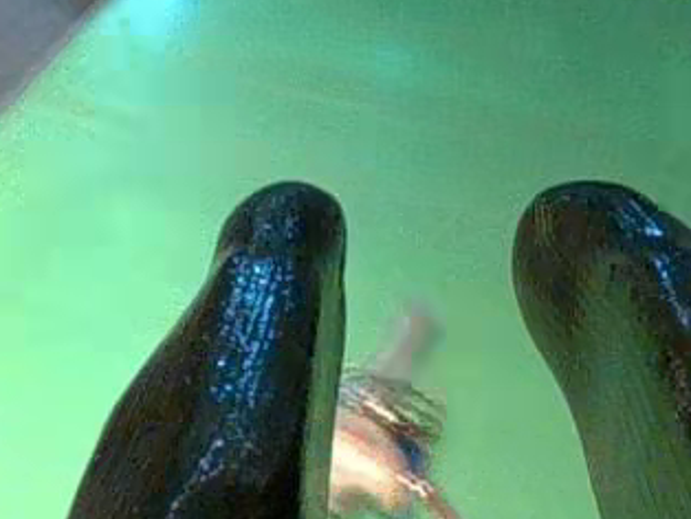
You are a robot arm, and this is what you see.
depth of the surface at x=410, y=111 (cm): 49.7
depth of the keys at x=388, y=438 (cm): 33.8
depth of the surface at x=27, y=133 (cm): 46.1
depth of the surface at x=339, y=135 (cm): 47.8
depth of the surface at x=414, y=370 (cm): 37.2
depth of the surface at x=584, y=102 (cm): 51.9
